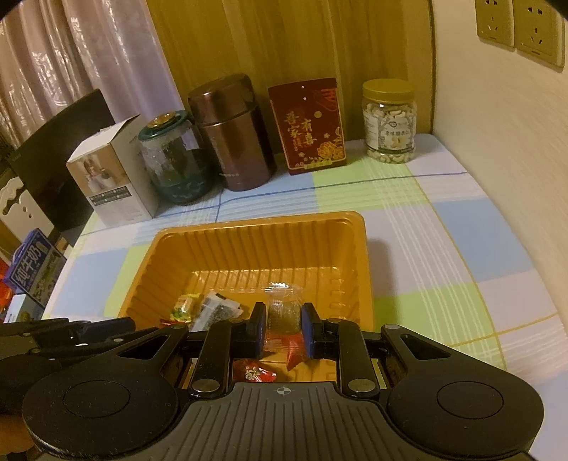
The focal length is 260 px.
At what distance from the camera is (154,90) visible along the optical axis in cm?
109.7

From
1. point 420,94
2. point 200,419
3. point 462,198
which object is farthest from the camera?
point 420,94

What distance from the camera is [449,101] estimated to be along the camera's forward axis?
0.387 m

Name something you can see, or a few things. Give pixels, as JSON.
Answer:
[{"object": "clear candy", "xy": [282, 309]}]

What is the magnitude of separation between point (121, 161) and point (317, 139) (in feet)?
1.126

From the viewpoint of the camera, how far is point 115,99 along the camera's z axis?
109.4 cm

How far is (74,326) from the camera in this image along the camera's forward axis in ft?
0.546

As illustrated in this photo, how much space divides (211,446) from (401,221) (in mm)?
367

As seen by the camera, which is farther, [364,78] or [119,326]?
[364,78]

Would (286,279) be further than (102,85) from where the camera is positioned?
No

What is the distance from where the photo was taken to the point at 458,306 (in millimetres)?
249

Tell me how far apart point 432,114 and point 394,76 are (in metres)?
0.130

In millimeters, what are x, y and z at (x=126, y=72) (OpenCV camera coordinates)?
(-826, -906, 985)

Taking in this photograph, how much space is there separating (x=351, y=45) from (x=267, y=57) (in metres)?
0.154

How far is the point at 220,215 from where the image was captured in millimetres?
445

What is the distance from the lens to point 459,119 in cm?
37.7

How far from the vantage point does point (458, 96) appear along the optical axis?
351mm

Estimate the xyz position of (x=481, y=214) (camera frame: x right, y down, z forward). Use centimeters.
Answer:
(30.3, -4.8, 32.3)
